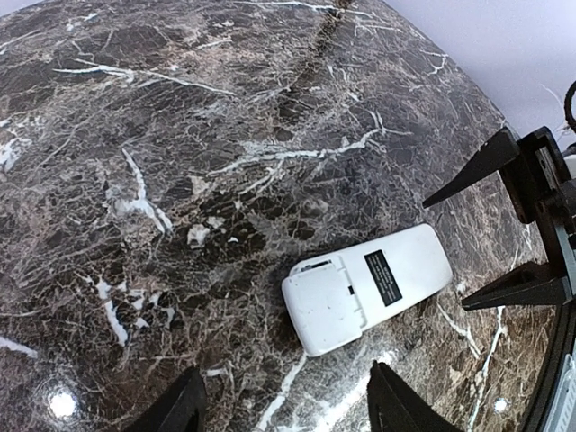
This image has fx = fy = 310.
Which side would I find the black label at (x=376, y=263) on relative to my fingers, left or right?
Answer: right
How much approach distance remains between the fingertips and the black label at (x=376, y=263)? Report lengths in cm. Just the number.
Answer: 10.6
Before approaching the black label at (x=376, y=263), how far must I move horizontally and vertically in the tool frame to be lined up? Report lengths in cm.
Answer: 6.1 to the right / 2.1 down
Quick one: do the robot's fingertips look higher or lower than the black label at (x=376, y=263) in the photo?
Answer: lower
